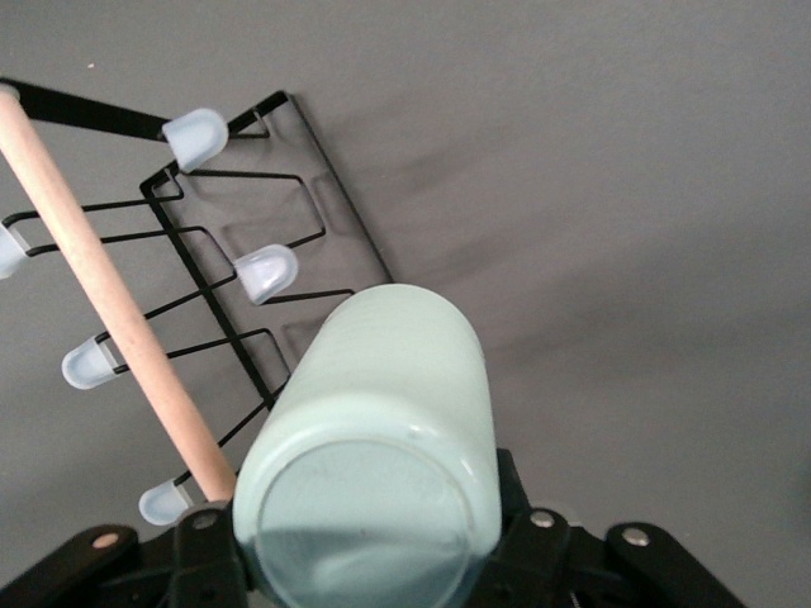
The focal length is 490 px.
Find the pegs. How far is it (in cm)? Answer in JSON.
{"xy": [261, 272], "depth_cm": 20.2}
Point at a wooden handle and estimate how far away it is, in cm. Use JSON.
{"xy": [115, 298], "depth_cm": 18.7}
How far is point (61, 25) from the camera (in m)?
0.344
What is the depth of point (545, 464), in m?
0.371
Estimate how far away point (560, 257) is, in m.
0.339
